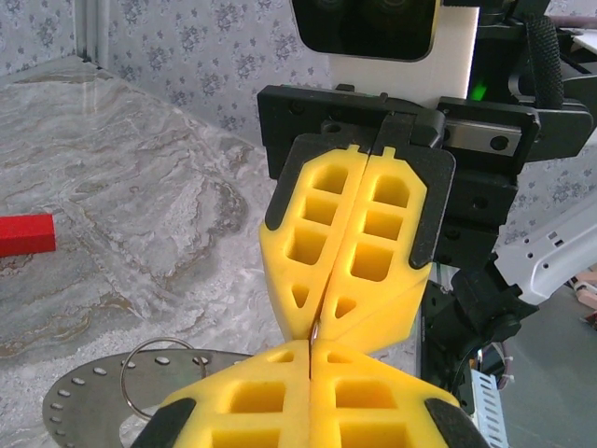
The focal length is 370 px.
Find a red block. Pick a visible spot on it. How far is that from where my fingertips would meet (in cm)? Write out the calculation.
Where the fingertips would meet: at (308, 362), depth: about 9.3 cm
Red block: at (23, 233), depth: about 36.4 cm
Ahead = object depth - fingertip depth = 36.4 - 9.3 = 27.1 cm
Right of the fingertips: about -28.2 cm
Down from the fingertips: about -2.6 cm
Straight-line distance = sqrt(ahead^2 + right^2 + down^2) = sqrt(27.1^2 + (-28.2)^2 + (-2.6)^2) = 39.2 cm
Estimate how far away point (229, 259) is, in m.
0.477
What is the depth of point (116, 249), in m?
0.424
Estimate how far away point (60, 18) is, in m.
0.641
